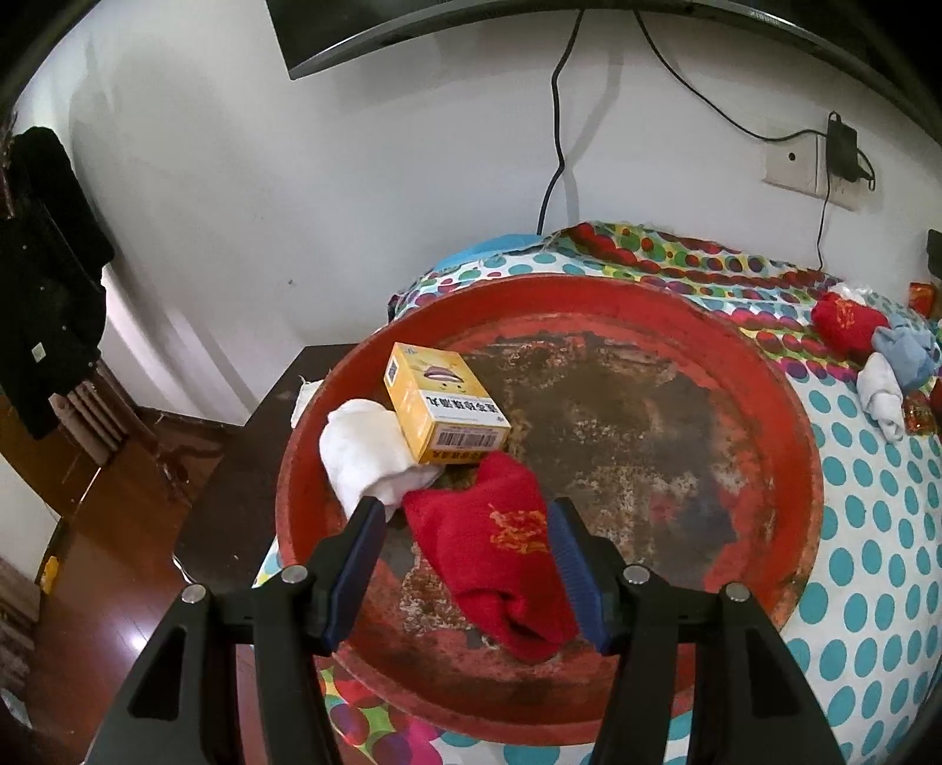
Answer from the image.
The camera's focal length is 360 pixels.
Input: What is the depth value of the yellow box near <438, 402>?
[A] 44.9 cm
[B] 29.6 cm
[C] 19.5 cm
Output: C
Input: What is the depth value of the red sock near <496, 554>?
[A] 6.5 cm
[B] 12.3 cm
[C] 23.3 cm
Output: B
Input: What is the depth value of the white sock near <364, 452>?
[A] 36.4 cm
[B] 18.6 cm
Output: B
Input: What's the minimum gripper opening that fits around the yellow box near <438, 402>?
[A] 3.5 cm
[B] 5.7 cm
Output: B
